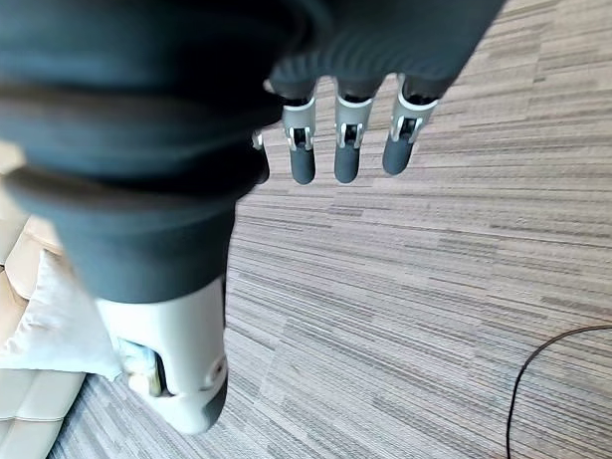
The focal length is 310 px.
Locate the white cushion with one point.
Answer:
(57, 326)

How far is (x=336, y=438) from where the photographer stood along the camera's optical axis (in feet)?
2.17

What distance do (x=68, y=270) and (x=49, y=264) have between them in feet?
0.19

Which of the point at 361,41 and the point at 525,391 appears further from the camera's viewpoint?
the point at 525,391

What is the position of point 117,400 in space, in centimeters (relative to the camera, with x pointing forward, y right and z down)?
(109.6, -68.6, 62.6)

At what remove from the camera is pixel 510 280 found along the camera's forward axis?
24.45 inches

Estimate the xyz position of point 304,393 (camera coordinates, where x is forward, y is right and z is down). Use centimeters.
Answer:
(74.4, -0.4, 39.4)

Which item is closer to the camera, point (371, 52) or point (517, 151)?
point (371, 52)

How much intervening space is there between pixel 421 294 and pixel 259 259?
0.52 metres

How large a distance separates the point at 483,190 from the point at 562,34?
42.1 cm

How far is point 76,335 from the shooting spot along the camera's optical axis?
1.04 m

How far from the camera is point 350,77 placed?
84mm

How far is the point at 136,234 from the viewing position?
4.8 cm

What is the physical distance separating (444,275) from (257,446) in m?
0.60

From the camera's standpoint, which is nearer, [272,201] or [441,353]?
[441,353]

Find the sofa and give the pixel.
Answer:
(8, 256)

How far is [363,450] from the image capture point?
2.053 feet

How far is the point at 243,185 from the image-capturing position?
0.07m

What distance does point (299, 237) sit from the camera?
969 mm
